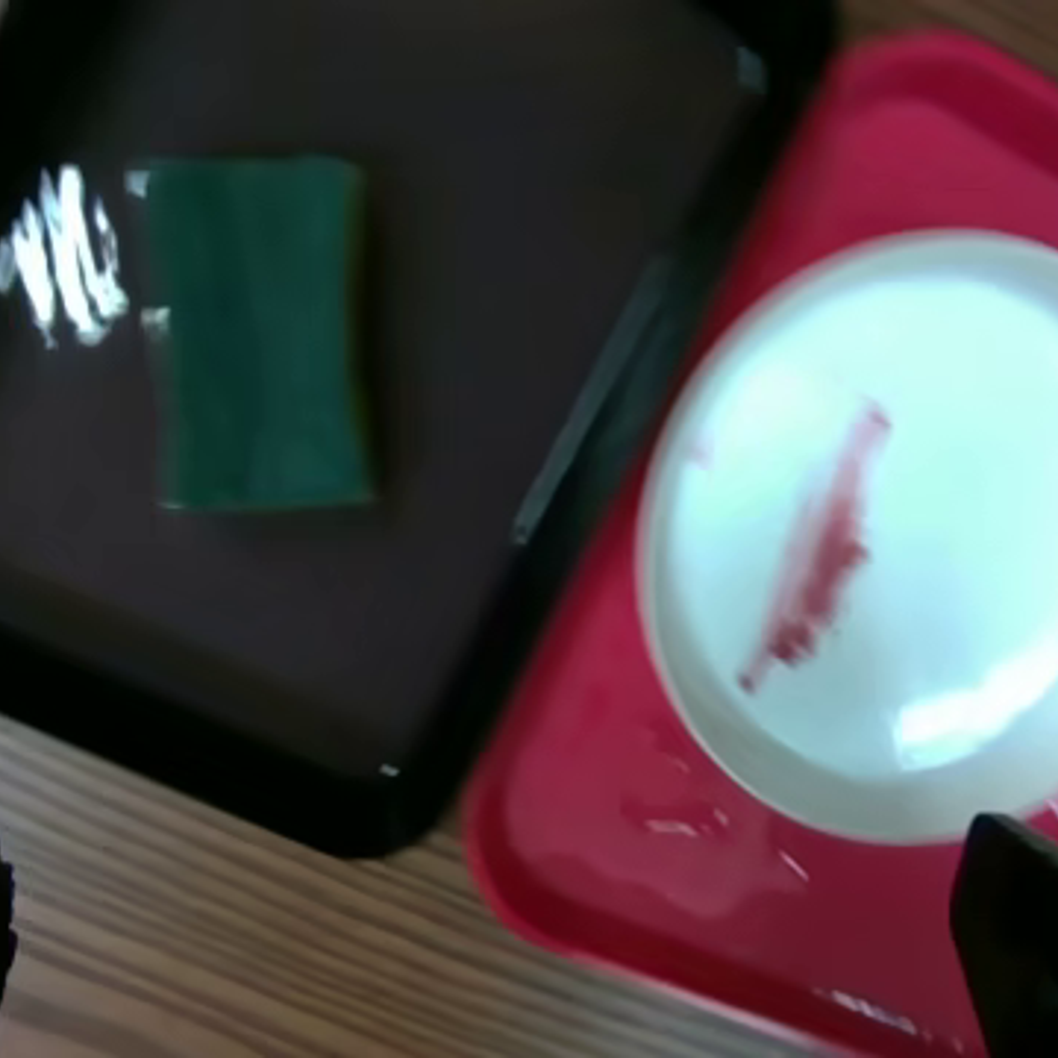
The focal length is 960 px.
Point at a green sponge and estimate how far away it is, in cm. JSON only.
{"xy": [254, 221], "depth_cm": 24.4}
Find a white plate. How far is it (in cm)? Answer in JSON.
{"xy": [938, 412], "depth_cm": 29.9}
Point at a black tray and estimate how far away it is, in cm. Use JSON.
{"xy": [274, 656], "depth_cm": 29.0}
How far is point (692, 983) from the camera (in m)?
0.319
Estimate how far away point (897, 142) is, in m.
0.286
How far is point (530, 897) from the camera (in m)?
0.309
